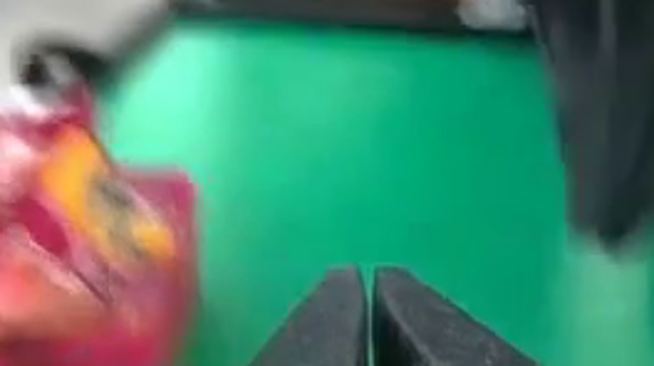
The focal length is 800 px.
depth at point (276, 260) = 47.9 centimetres.
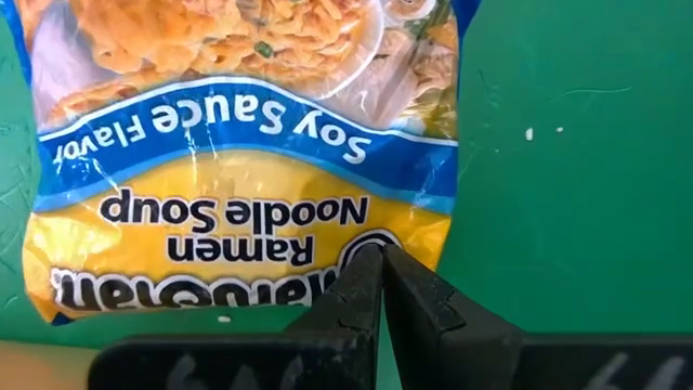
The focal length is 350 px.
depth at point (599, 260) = 11.9 centimetres.
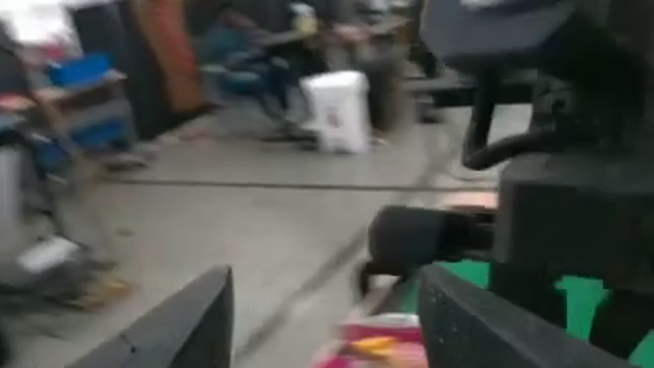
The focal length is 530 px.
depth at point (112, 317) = 250.6 centimetres.
